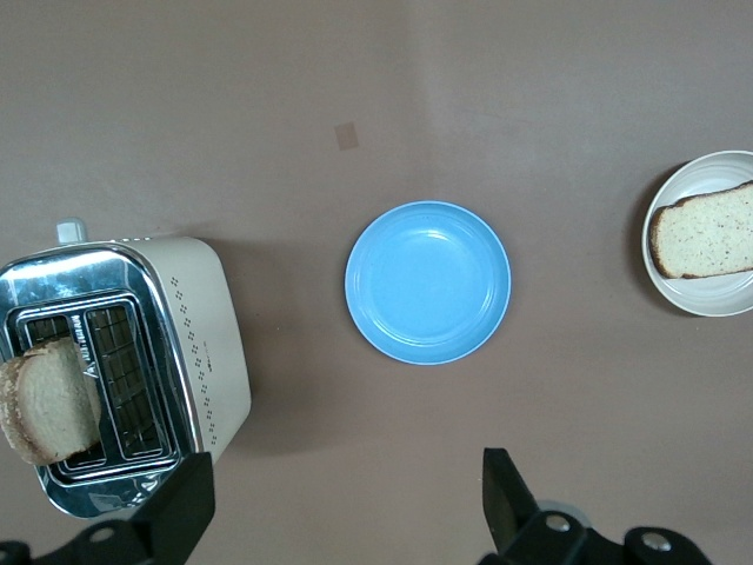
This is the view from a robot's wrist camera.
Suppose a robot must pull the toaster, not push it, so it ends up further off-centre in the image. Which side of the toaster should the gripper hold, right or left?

Left

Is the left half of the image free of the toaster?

No

